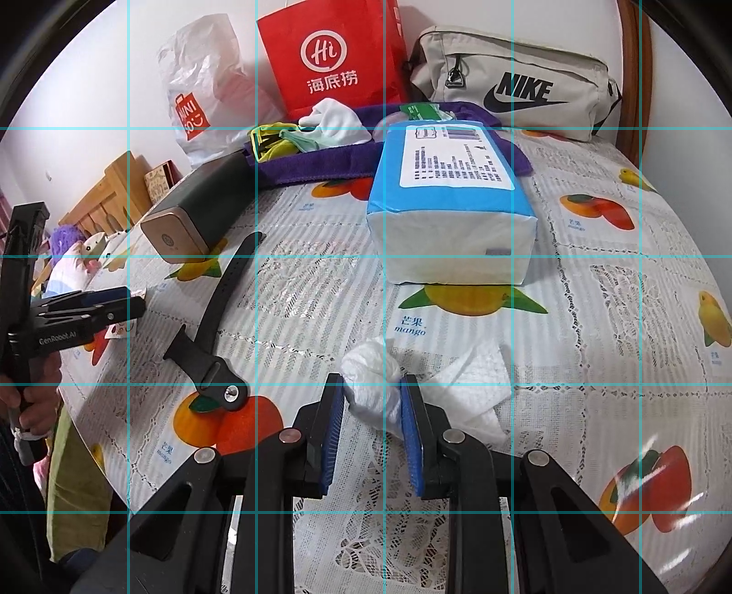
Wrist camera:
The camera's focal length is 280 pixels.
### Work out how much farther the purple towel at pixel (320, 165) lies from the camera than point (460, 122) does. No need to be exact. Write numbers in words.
Seven centimetres.

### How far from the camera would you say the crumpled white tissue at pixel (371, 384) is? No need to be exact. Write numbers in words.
Eleven centimetres.

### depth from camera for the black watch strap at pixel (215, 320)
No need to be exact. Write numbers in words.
Eighteen centimetres.

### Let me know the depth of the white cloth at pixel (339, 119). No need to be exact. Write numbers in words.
Thirty-two centimetres.

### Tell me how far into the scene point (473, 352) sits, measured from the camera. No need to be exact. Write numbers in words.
Thirteen centimetres.

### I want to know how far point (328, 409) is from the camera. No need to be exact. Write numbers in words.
Nine centimetres.

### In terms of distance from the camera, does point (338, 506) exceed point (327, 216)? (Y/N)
N.

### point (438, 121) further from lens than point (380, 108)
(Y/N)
N.

